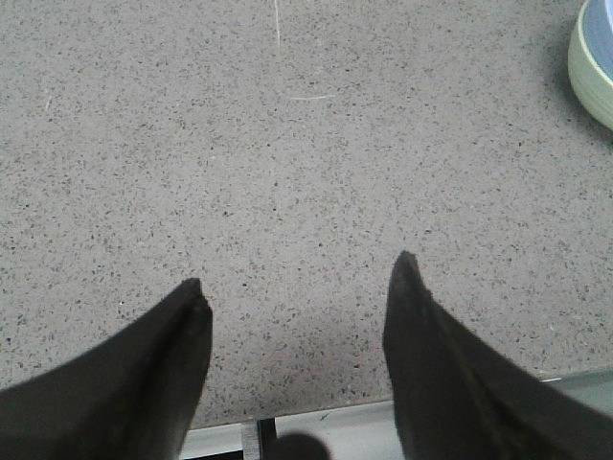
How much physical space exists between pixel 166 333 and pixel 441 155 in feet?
0.933

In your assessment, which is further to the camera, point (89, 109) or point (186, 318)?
point (89, 109)

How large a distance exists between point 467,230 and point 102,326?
23.7cm

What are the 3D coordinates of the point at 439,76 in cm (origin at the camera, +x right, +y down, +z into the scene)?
(10.3, -10.4, 37.0)

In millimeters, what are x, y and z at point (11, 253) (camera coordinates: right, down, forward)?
(-186, 28, 299)

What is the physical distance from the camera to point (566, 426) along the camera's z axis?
0.211ft

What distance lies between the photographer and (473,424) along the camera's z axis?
0.249 feet

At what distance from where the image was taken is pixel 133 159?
331mm

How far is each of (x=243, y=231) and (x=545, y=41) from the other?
29.4 cm

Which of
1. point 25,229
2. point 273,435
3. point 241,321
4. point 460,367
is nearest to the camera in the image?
point 460,367

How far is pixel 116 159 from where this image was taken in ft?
1.085

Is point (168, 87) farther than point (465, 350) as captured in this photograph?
Yes

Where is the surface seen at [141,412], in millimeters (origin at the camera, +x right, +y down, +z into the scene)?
(-27, 34, 78)

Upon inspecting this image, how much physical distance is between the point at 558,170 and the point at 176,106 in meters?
0.280

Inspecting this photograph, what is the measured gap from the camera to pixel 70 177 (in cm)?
32.4

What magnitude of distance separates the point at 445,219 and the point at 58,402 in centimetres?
28.1

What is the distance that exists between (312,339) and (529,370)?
0.126 meters

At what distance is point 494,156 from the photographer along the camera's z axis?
0.338 m

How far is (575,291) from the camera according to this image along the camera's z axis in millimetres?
295

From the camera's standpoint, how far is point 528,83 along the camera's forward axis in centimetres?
36.9

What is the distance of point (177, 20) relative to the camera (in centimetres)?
39.1

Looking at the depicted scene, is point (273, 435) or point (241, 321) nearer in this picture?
point (273, 435)

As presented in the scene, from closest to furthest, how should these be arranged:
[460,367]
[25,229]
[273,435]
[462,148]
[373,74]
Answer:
1. [460,367]
2. [273,435]
3. [25,229]
4. [462,148]
5. [373,74]
